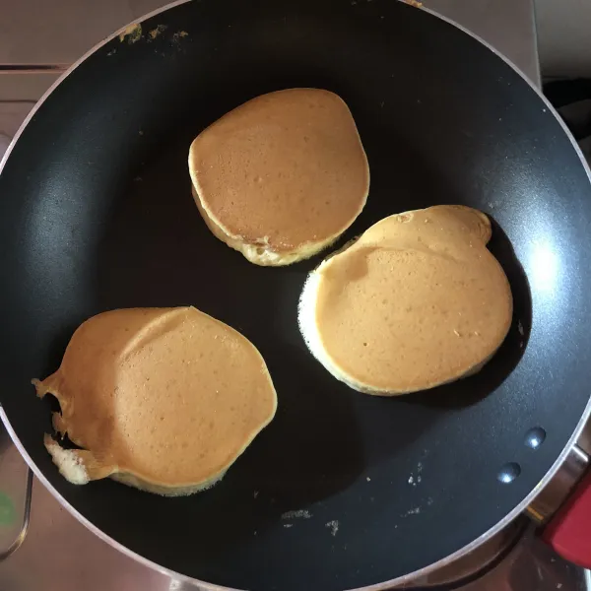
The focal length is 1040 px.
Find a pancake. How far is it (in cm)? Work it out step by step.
Position in the image: (158, 400)
Opposite edges: (53, 416), (272, 386)
Size in the image = sqrt((272 - 53)**2 + (416 - 386)**2) = 221 px
True size ~ 10.0 cm
Depth = focal length * true size / size in the image = 1040 * 10.0 / 221 = 47.1 cm
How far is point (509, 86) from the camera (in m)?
0.48
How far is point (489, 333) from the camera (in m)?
0.48
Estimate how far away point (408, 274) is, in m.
0.49
